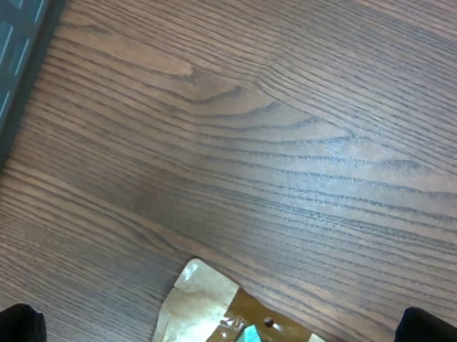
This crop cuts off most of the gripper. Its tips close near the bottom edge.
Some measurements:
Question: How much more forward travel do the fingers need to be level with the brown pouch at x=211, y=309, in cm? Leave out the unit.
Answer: 13.1

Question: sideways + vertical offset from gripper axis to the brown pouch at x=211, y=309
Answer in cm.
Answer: left by 0.1; down by 11.7

